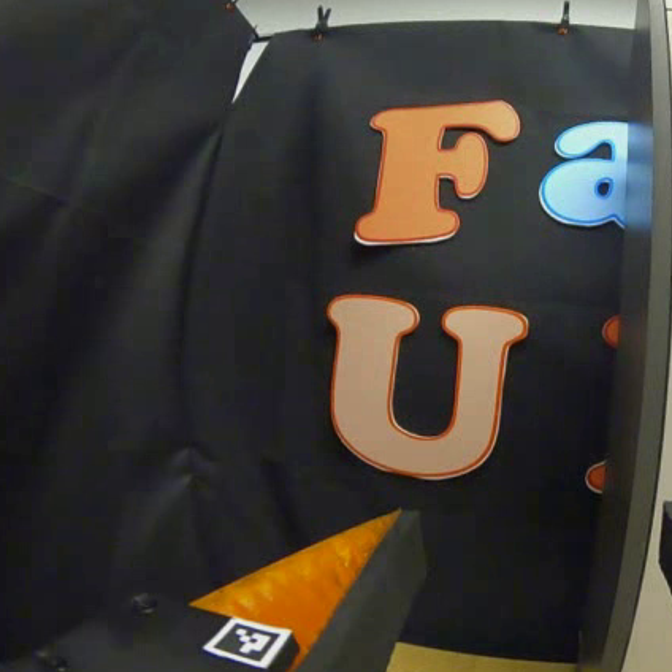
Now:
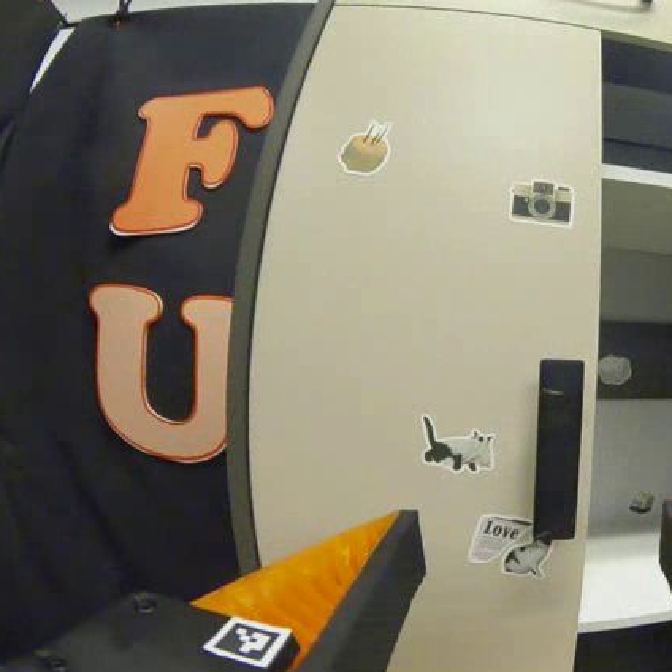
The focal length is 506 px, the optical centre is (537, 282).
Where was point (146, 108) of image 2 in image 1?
[379, 119]
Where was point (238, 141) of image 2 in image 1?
[489, 154]
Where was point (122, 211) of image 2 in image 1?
[367, 221]
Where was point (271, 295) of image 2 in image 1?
out of view
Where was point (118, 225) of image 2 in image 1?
[363, 235]
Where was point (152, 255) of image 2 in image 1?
[403, 267]
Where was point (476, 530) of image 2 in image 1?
out of view
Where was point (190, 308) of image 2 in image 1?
[454, 318]
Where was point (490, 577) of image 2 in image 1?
out of view
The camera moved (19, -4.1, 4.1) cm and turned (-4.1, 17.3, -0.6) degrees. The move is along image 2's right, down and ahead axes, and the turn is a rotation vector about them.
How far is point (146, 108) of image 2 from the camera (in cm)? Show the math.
In image 1: (379, 119)
Lens distortion: too large to triangulate
Depth by eye ≈ 68.7 cm
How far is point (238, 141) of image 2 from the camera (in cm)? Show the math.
In image 1: (489, 154)
Lens distortion: too large to triangulate
Depth by eye ≈ 73.8 cm
